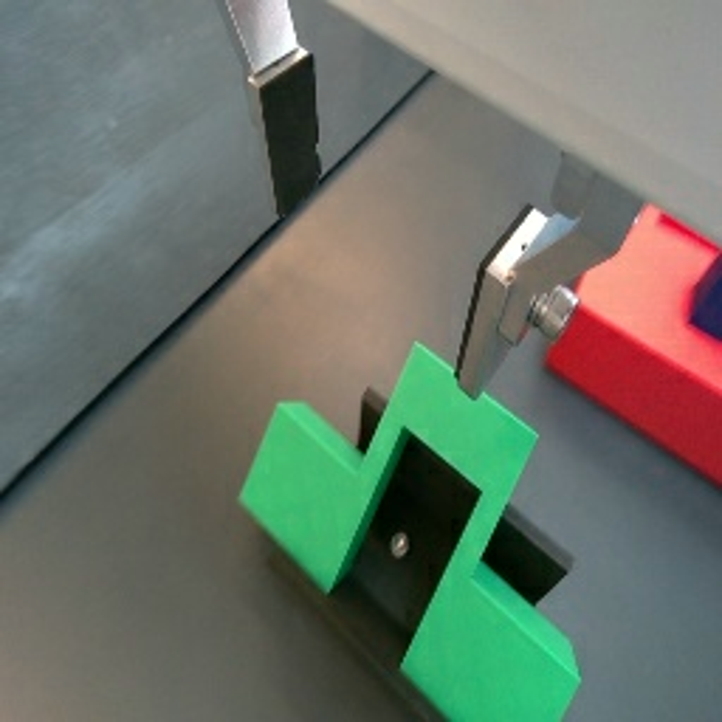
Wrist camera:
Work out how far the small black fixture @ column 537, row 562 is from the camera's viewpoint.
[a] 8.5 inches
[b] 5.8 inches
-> a
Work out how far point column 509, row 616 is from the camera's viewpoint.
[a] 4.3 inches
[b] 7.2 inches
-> b
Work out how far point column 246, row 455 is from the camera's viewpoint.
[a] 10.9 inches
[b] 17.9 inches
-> a
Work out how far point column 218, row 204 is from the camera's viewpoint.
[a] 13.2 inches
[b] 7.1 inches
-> a
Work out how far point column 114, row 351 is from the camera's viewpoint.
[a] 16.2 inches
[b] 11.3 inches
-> b
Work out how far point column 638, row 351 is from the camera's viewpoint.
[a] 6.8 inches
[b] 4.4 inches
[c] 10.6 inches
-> c
